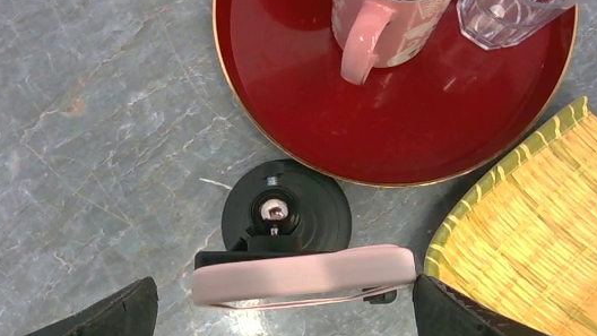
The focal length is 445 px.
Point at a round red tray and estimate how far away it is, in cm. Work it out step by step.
Position in the image: (419, 127)
Opposite edges: (220, 56), (543, 109)
Span in the image = √((543 − 220)² + (109 − 56)²) = 327 px
Real span ≈ 27.2 cm
Depth = focal length × real span ÷ span in the image = 445 × 27.2 ÷ 327 = 37.0 cm
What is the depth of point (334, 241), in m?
0.380
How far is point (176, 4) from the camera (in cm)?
40.1
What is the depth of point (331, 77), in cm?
38.9
